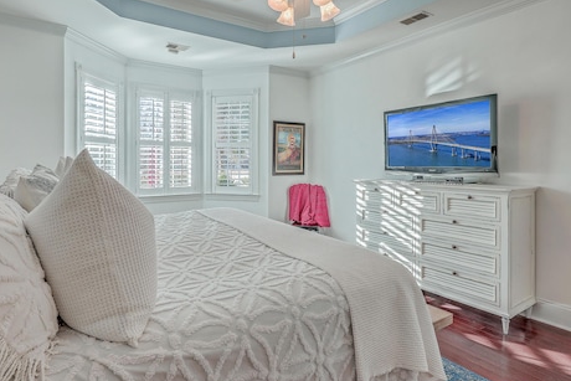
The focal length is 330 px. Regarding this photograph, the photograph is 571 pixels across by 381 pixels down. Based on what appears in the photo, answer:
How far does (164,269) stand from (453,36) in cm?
332

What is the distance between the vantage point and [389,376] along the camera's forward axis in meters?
1.31

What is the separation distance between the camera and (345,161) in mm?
4363

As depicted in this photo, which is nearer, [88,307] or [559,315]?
[88,307]

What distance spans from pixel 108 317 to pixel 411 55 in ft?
12.1

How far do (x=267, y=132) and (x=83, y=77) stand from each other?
226cm

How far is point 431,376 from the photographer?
55.3 inches

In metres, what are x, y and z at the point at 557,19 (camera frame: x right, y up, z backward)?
(2.03, 1.30, -2.61)

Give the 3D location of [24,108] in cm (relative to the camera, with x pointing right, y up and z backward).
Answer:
(-235, 74, -271)

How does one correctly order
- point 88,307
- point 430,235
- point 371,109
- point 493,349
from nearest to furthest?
point 88,307, point 493,349, point 430,235, point 371,109

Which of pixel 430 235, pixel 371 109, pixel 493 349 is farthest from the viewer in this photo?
pixel 371 109

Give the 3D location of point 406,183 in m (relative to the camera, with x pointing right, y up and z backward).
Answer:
(1.08, 0.08, -3.16)

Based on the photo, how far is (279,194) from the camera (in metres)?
4.57

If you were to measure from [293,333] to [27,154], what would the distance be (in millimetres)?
3014

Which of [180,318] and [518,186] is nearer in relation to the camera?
[180,318]

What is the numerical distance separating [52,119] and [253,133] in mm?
2371

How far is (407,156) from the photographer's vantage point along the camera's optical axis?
348 cm

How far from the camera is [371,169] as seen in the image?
13.3 feet

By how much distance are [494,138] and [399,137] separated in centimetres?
90

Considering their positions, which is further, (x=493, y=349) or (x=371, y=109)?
(x=371, y=109)

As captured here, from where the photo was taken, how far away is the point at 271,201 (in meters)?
4.49

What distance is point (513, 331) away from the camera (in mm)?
2648

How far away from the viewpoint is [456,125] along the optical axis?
10.00 feet
